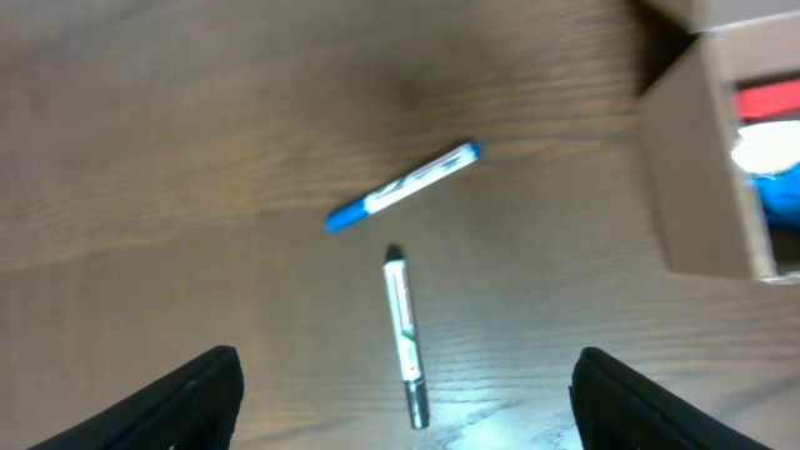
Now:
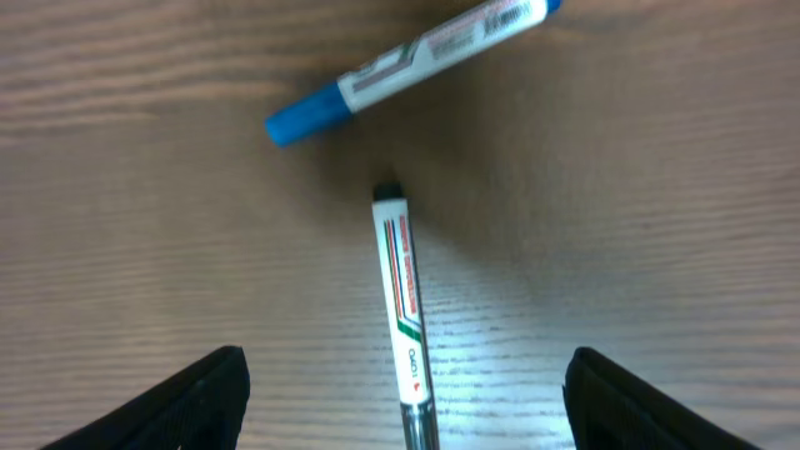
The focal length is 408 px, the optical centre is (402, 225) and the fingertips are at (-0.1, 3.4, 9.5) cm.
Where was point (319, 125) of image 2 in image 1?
[352, 221]
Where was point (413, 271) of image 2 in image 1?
[410, 300]
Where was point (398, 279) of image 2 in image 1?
[400, 305]
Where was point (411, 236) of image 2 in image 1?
[409, 280]
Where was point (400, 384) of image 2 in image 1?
[403, 369]
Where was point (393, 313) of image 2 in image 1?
[398, 326]
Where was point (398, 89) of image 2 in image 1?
[395, 200]
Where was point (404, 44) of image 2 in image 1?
[402, 176]
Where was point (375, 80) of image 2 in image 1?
[385, 195]
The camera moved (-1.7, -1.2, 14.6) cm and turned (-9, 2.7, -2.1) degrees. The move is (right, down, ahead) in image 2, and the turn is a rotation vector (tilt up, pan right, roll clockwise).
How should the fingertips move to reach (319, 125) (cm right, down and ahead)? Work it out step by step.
In image 1: (352, 221)
Lens distortion: small
With the camera's turn undone = (352, 221) rotated by (9, -2.7, 2.1) degrees = (333, 154)
Disparity in y = 154 − 125 = 29 px
Pixels from centre = 154 − 225 = -71 px
Depth = (focal length × move down − pixels from centre × move ahead) / disparity = (408 × (-1.2) − (-71) × 14.6) / 29 = (-489.6 − (-1036.6)) / 29 = 547 / 29 = 18.9 cm
Right of the camera = (x − centre x) × depth / focal length = (319 − 402) × 18.9 / 408 = -3.8 cm
Down from the camera = (y − centre y) × depth / focal length = (125 − 225) × 18.9 / 408 = -4.6 cm
Offset = (right, down, depth) − fingertips = (-3.8, -4.6, 18.9) − (-0.1, 3.4, 9.5) = (-3.7, -8.0, 9.4) cm
If I closed now, would that point be between the fingertips? no
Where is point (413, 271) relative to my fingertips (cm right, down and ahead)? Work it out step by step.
In image 1: (410, 300)
Lens distortion: small
With the camera's turn undone = (410, 300) rotated by (9, -2.7, 2.1) degrees = (389, 235)
Disparity in y = 235 − 271 = -36 px
Pixels from centre = 235 − 225 = 10 px
Depth = (focal length × move down − pixels from centre × move ahead) / disparity = (408 × (-1.2) − 10 × 14.6) / (-36) = (-489.6 − 146) / (-36) = -635.6 / (-36) = 17.7 cm
Right of the camera = (x − centre x) × depth / focal length = (413 − 402) × 17.7 / 408 = 0.5 cm
Down from the camera = (y − centre y) × depth / focal length = (271 − 225) × 17.7 / 408 = 2.0 cm
Offset = (right, down, depth) − fingertips = (0.5, 2.0, 17.7) − (-0.1, 3.4, 9.5) = (0.6, -1.4, 8.2) cm
If I closed now, would that point be between the fingertips? no
